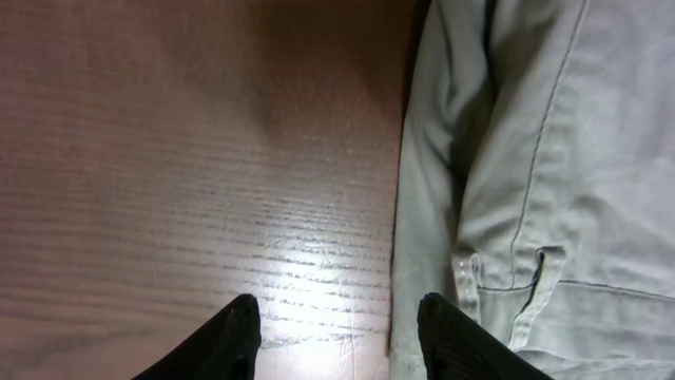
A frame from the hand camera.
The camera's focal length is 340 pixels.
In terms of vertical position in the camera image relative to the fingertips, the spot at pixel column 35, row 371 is further down.
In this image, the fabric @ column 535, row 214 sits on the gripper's right.
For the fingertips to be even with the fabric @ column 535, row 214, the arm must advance 6.2 centimetres.
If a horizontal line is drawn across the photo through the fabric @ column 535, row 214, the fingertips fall below it.
